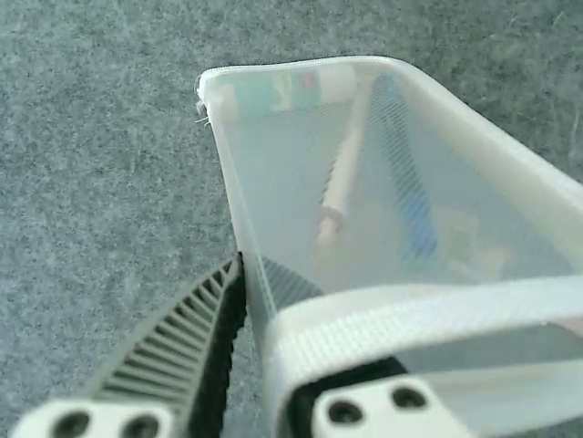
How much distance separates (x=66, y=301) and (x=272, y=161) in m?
0.155

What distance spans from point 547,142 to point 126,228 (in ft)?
0.858

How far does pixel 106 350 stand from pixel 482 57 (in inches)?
11.48

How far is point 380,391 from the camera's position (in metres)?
0.073

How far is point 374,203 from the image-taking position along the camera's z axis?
0.769ft

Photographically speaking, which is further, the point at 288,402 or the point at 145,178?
the point at 145,178

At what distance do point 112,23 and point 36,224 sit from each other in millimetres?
129

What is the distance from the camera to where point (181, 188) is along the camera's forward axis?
25.1cm

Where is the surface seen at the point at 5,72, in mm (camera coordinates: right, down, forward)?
(-169, -88, 243)

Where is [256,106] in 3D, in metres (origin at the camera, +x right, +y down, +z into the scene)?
(-0.020, -0.066, 0.237)

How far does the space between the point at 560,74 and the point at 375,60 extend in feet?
0.365

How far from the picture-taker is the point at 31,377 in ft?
0.850

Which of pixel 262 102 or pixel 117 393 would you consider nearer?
pixel 117 393

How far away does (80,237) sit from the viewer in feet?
0.829

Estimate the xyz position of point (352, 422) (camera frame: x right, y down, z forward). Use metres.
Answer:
(0.011, 0.035, 0.072)

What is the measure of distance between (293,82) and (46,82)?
0.146 m

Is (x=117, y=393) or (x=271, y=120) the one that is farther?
(x=271, y=120)

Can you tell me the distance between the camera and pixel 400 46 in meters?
0.245

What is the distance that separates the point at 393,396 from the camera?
0.245 feet

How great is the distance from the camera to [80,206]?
0.824 ft

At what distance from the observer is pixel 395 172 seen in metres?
0.239
